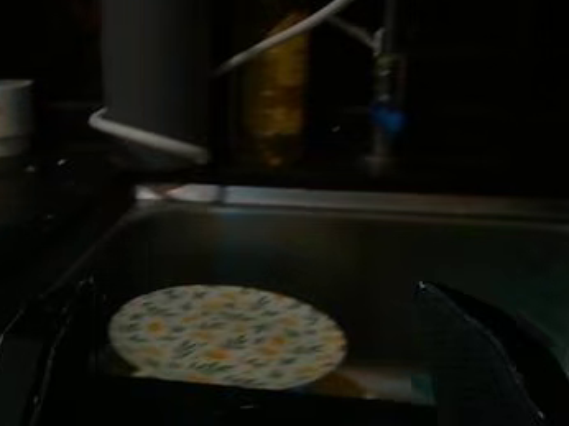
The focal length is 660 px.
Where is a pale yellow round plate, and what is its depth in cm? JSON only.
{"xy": [245, 338], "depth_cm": 55.3}
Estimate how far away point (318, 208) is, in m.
0.680
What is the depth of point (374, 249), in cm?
66.1
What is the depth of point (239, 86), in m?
0.732
